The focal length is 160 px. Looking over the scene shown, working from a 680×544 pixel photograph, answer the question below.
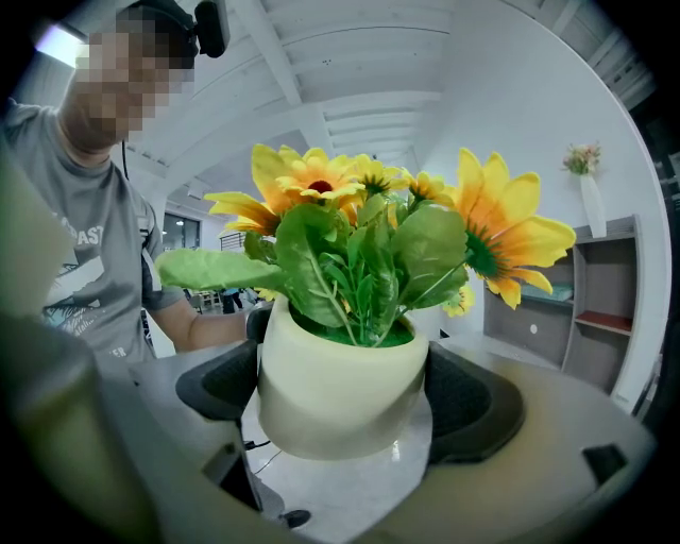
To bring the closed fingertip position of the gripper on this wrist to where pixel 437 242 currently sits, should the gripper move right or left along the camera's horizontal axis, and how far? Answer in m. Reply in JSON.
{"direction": "right", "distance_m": 0.048}

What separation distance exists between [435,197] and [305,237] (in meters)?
0.067

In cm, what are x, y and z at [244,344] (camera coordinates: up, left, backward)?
(-3.8, 4.9, -7.0)

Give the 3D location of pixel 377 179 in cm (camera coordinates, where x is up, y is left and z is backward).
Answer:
(4.5, -1.8, -7.3)

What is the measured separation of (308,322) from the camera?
7.4 centimetres

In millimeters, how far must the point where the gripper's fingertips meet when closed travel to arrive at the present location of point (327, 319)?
47

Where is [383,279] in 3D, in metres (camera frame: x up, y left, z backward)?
(-0.004, -0.018, -0.066)

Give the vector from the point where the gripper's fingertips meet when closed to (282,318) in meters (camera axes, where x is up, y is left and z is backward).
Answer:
(0.032, 0.019, 0.040)

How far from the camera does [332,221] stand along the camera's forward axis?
0.065 metres

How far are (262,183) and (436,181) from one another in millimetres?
87

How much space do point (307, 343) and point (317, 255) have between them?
0.116 feet

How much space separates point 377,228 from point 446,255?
0.111ft

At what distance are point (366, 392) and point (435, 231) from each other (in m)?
0.069

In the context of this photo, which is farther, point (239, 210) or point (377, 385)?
point (239, 210)

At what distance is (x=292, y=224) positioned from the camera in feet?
0.206

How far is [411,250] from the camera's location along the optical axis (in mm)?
65

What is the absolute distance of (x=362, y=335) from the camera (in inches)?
2.76

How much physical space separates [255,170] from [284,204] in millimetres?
24

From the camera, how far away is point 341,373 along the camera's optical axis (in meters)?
0.051

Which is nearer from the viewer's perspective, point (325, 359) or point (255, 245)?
point (325, 359)

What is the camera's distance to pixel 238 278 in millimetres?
62

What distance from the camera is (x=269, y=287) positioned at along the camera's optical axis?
0.224 ft

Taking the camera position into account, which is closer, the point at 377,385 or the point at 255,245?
the point at 377,385

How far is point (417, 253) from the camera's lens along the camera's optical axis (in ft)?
0.213
